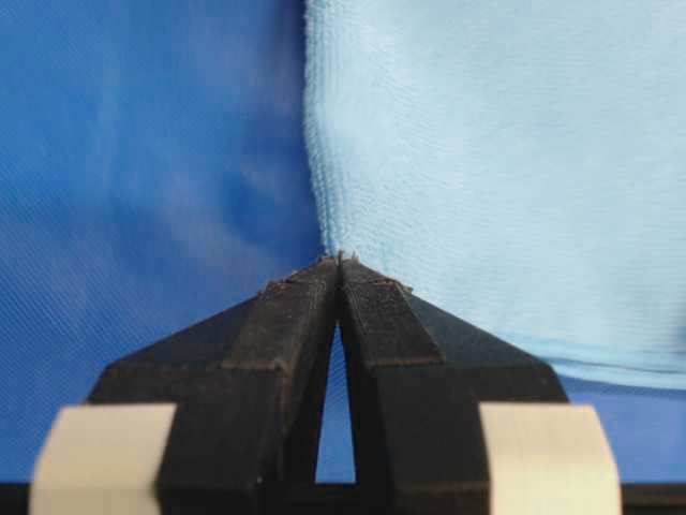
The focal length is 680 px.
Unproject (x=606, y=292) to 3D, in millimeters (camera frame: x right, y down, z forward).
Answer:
(89, 13, 220)

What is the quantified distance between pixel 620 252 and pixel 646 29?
0.073m

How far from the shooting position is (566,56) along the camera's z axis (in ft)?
0.715

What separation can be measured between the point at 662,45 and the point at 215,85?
0.477 ft

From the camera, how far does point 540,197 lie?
21.9 centimetres

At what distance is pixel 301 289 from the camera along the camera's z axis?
0.117 meters

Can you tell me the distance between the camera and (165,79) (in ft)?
0.701

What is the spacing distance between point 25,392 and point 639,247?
19.8cm

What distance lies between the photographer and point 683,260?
0.725ft

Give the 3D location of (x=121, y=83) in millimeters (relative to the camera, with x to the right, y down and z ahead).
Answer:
(-65, -53, 213)

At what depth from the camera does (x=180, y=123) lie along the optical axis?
213mm

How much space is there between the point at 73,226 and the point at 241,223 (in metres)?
0.052

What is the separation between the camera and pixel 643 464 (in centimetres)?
22.5

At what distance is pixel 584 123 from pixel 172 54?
13.4 centimetres

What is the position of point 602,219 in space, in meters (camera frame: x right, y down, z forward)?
(0.088, -0.011, 0.220)

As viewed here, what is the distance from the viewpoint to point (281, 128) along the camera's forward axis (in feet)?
0.702

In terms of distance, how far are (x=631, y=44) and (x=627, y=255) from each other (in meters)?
0.069

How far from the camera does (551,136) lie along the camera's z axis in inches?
8.64
